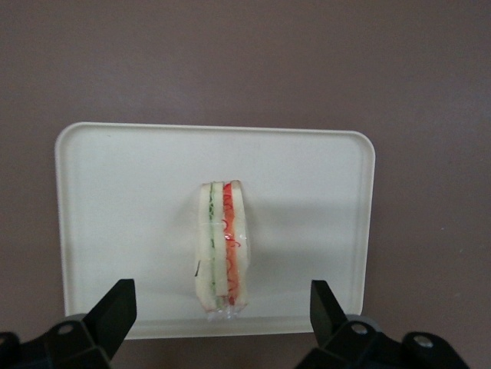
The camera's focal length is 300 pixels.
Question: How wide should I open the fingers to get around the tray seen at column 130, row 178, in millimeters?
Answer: Roughly 268 mm.

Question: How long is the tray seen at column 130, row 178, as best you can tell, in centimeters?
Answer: Roughly 38.6 cm.

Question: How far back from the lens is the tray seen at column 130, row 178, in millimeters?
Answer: Roughly 352 mm.

